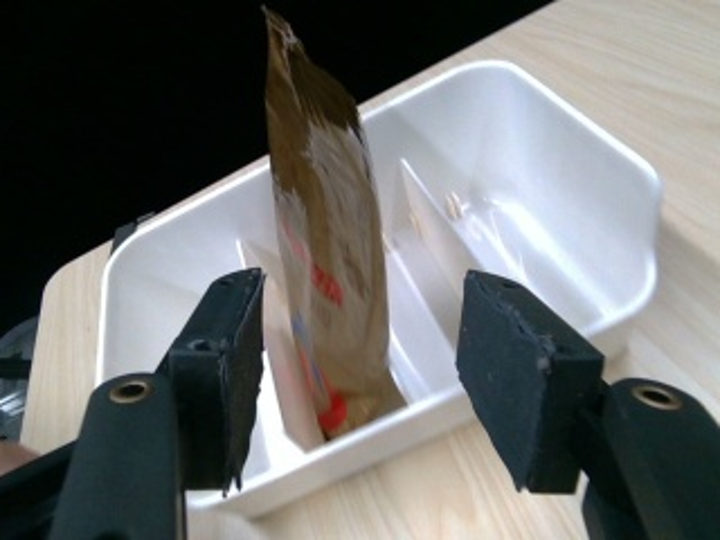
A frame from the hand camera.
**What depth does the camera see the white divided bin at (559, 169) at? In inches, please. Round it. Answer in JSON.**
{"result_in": 10}

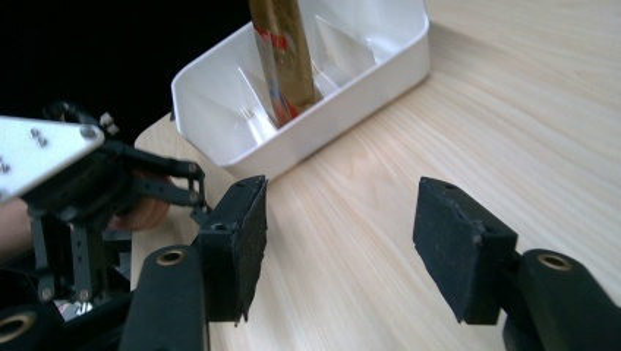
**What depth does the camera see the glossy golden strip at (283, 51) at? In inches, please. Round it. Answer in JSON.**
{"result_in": 10}

